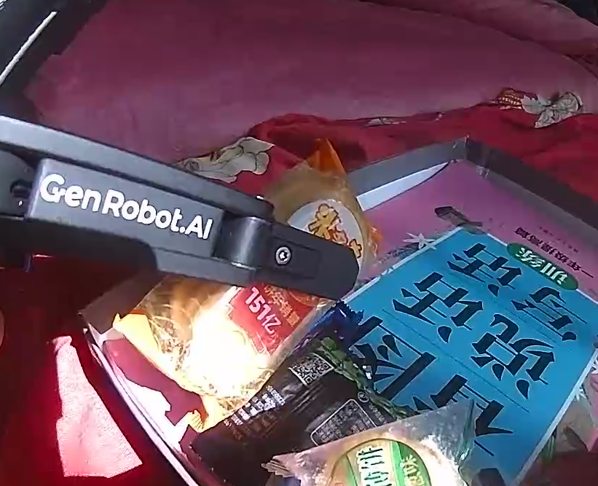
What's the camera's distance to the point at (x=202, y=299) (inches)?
5.5
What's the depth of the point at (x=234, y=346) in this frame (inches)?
5.6
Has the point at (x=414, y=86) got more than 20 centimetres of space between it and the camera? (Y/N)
Y
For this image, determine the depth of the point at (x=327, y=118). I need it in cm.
39.8
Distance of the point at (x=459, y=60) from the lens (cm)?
50.2
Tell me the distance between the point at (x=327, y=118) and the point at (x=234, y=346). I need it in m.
0.297
